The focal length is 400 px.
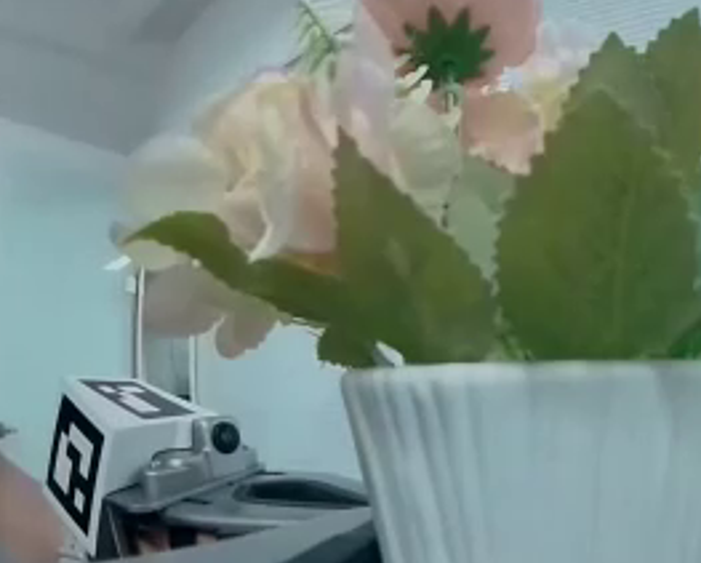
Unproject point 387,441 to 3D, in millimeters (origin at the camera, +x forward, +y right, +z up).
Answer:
(58, 4, -23)

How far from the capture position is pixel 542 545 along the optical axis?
0.046m

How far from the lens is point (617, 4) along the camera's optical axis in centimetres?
74.2

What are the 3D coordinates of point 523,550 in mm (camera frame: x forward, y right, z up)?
(47, 21, -39)

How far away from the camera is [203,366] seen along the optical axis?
1.733 meters

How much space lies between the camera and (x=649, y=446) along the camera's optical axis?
41mm

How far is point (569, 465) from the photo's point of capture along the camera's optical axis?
4.5cm

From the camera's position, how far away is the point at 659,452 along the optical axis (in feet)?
0.134

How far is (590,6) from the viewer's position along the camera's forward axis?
793 mm

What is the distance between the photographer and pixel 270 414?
53.35 inches

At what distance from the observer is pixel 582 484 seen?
0.044 metres
